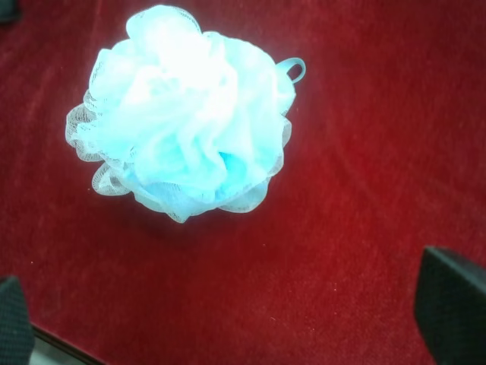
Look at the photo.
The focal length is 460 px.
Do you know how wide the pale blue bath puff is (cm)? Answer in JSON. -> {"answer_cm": 13.6}
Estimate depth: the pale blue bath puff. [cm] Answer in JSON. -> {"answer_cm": 26.8}
